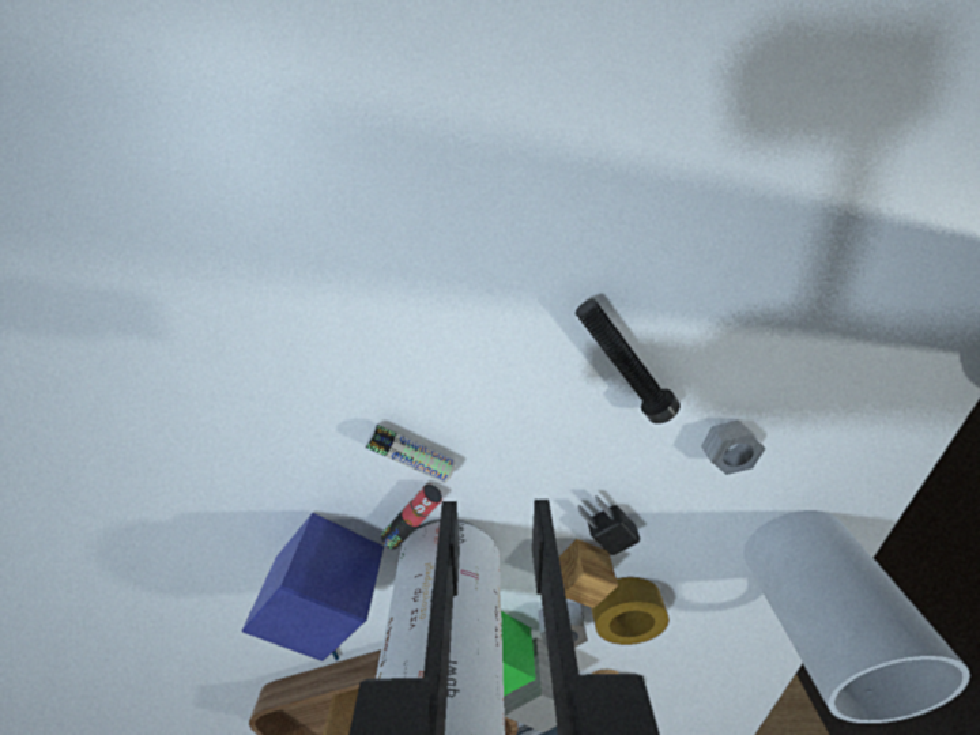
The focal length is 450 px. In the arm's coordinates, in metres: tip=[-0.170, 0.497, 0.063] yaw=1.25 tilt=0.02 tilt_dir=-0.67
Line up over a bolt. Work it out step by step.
Bolt: pixel (629, 364)
Going straight down, the gripper lands at: (491, 352)
Error right in the image ≈ 0.066 m
Error up in the image ≈ 0.000 m
Image right, in the arm's axes = (cos(yaw), sin(yaw)) = (cos(1.25), sin(1.25)) = (0.315, 0.949)
Image up, in the arm's axes = (-sin(yaw), cos(yaw)) = (-0.949, 0.315)
Move = error right × image right + error up × image up = 0.066 × (0.315, 0.949) + 0.000 × (-0.949, 0.315) = (0.021, 0.063) m
Goal = tip + move = (-0.170, 0.497) + (0.021, 0.063) = (-0.149, 0.560) m
Length of the move = √(0.021² + 0.063²) = 0.066 m
Already lined up (within 0.02 m)? 0.066 ≥ 0.02, so no
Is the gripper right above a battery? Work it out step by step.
Battery: pixel (410, 453)
Going straight down, the gripper lands at: (491, 352)
Error right in the image ≈ -0.046 m
Error up in the image ≈ -0.055 m
Image right, in the arm's axes = (cos(yaw), sin(yaw)) = (cos(1.25), sin(1.25)) = (0.315, 0.949)
Image up, in the arm's axes = (-sin(yaw), cos(yaw)) = (-0.949, 0.315)
Move = error right × image right + error up × image up = -0.046 × (0.315, 0.949) + (-0.055) × (-0.949, 0.315) = (0.038, -0.061) m
Goal = tip + move = (-0.170, 0.497) + (0.038, -0.061) = (-0.132, 0.436) m
Length of the move = √(0.038² + (-0.061)²) = 0.072 m
Lined up (within 0.02 m)? 0.072 ≥ 0.02, so no
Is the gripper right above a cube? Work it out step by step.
Cube: pixel (587, 573)
Going straight down, the gripper lands at: (491, 352)
Error right in the image ≈ 0.058 m
Error up in the image ≈ -0.142 m
Image right, in the arm's axes = (cos(yaw), sin(yaw)) = (cos(1.25), sin(1.25)) = (0.315, 0.949)
Image up, in the arm's axes = (-sin(yaw), cos(yaw)) = (-0.949, 0.315)
Move = error right × image right + error up × image up = 0.058 × (0.315, 0.949) + (-0.142) × (-0.949, 0.315) = (0.153, 0.010) m
Goal = tip + move = (-0.170, 0.497) + (0.153, 0.010) = (-0.017, 0.507) m
Length of the move = √(0.153² + 0.010²) = 0.153 m
Lined up (within 0.02 m)? 0.153 ≥ 0.02, so no
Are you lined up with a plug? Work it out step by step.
Plug: pixel (611, 528)
Going straight down, the gripper lands at: (491, 352)
Error right in the image ≈ 0.072 m
Error up in the image ≈ -0.114 m
Image right, in the arm's axes = (cos(yaw), sin(yaw)) = (cos(1.25), sin(1.25)) = (0.315, 0.949)
Image up, in the arm's axes = (-sin(yaw), cos(yaw)) = (-0.949, 0.315)
Move = error right × image right + error up × image up = 0.072 × (0.315, 0.949) + (-0.114) × (-0.949, 0.315) = (0.131, 0.032) m
Goal = tip + move = (-0.170, 0.497) + (0.131, 0.032) = (-0.039, 0.529) m
Length of the move = √(0.131² + 0.032²) = 0.135 m
Lined up (within 0.02 m)? 0.135 ≥ 0.02, so no
